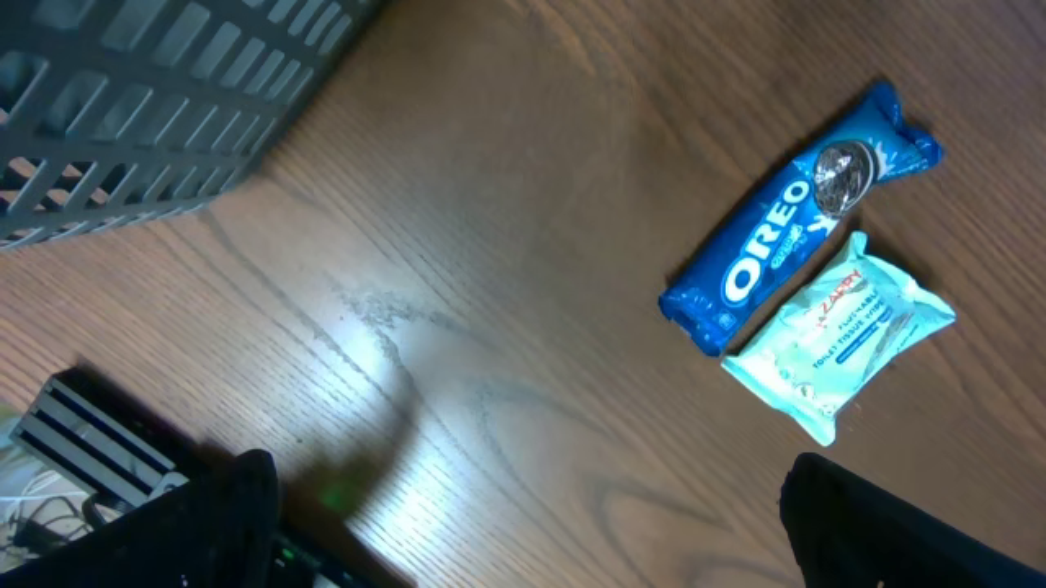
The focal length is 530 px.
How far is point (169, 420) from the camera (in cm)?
38.7
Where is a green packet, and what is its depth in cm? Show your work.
Pixel: (862, 312)
Opposite edges: (773, 405), (906, 273)
Apparent size = sqrt((906 - 773)**2 + (405 - 273)**2) = 187 px
Physical size ~ 11.9 cm
Distance from the camera = focal length * physical size / apparent size = 530 * 11.9 / 187 = 33.7 cm
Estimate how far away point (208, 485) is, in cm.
7.9
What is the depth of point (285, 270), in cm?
36.8
